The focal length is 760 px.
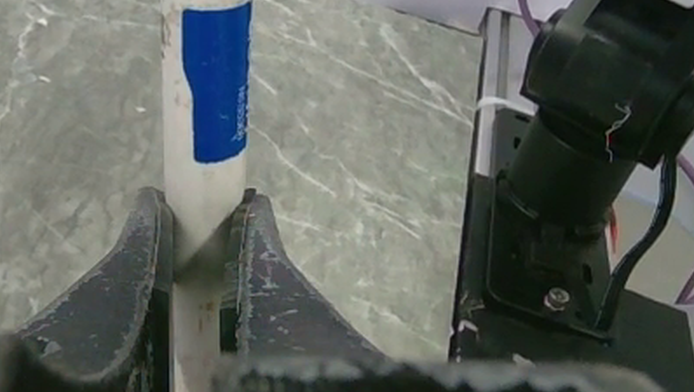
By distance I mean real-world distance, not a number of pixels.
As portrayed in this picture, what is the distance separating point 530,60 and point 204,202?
32.0 cm

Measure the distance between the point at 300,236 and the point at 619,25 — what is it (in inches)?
7.70

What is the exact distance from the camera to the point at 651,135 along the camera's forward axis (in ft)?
1.277

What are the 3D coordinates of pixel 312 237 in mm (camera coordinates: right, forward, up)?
(-20, 421, -22)

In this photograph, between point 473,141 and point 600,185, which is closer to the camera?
point 600,185

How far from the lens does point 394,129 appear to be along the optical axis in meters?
0.523

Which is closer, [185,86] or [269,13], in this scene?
[185,86]

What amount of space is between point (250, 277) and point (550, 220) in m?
0.385

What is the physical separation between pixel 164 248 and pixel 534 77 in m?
0.332

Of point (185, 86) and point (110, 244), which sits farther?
point (110, 244)

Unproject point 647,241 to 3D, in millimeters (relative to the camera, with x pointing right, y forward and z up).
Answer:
(144, 390, -20)

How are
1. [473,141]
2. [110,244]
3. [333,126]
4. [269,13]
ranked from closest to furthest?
1. [110,244]
2. [333,126]
3. [473,141]
4. [269,13]

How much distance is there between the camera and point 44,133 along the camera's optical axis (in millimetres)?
424

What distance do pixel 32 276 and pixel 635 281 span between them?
33.4 cm

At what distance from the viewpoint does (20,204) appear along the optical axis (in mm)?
377

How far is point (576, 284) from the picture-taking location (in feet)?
1.413

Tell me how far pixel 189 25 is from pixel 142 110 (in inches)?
14.55

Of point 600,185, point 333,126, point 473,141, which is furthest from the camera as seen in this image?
point 473,141

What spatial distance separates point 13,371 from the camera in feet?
0.114

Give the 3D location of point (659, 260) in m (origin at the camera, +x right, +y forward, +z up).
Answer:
(0.185, 0.485, -0.037)

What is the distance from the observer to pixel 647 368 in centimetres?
41.0

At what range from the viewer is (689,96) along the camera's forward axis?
38.1cm

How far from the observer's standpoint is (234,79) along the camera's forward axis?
0.121 meters
